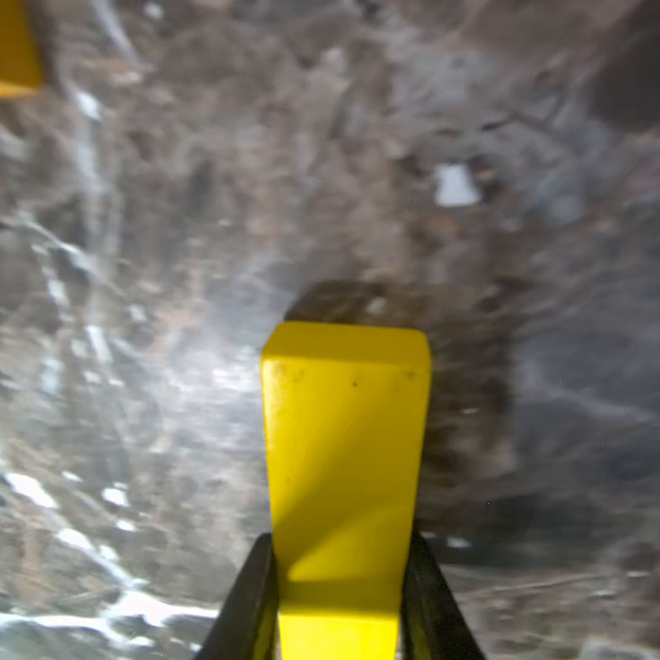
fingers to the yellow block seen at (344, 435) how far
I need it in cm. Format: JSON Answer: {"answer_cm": 4.3}
